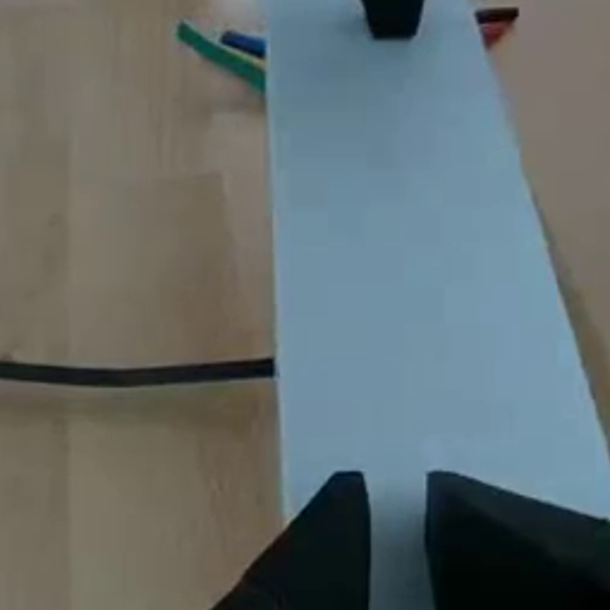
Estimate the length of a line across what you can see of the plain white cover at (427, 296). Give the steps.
Physical span ≈ 5.0 cm
Opposite edges: (277, 342), (548, 261)
Apparent span = sqrt((548 - 277)^2 + (342 - 261)^2) = 283 px
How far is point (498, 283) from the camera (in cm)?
13.4
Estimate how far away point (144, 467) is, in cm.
15.4
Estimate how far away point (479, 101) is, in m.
0.16
